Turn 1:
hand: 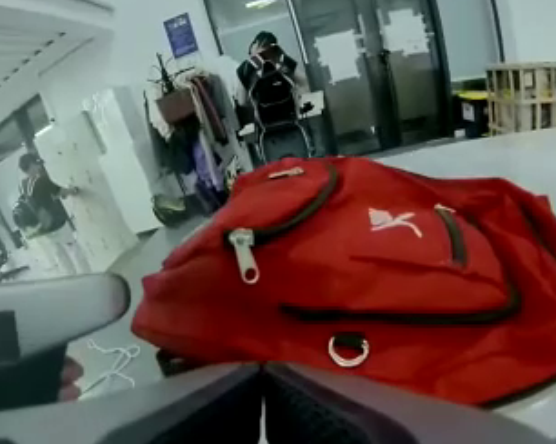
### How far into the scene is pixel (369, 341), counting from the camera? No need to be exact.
213 mm.

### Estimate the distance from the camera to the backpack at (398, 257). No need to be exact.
215 mm.

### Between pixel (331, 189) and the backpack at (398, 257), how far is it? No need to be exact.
107 mm.

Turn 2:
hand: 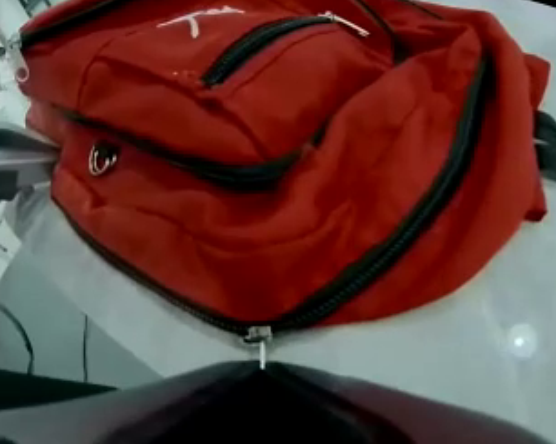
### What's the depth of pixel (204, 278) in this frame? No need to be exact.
124 mm.

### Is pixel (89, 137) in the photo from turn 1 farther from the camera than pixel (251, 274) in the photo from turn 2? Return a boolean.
True

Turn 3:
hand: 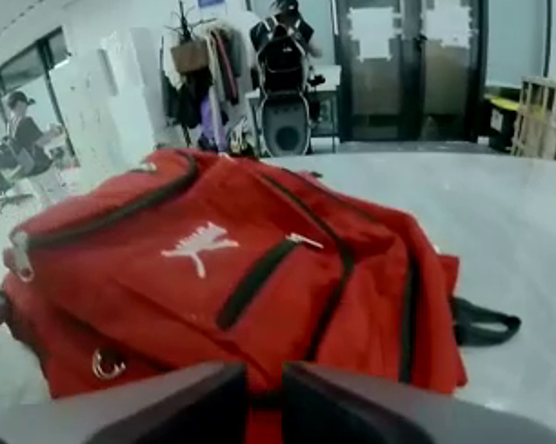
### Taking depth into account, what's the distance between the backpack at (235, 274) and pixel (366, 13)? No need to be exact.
3359 mm.

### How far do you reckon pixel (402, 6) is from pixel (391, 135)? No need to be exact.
1459 mm.

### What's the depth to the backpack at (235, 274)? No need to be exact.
210 mm.

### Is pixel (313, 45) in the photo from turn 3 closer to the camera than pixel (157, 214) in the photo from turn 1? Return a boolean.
True

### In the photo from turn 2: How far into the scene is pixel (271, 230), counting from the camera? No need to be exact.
118 mm.

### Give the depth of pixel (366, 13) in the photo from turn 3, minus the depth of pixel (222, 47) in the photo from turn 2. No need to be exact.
2337 mm.

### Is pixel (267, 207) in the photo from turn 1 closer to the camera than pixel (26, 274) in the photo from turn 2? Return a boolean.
True

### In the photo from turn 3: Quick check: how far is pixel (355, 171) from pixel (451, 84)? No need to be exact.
3180 mm.

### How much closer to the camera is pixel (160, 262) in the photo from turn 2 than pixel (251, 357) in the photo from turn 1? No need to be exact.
79 mm.

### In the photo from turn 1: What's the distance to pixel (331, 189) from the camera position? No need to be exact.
289 mm.

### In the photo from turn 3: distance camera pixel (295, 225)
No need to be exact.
291 mm.

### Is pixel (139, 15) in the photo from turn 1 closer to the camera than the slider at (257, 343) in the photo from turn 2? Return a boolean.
False

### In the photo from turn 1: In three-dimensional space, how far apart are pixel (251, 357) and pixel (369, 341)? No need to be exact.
99 mm.

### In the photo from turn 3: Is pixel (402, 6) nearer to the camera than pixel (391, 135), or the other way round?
Pixel (402, 6).

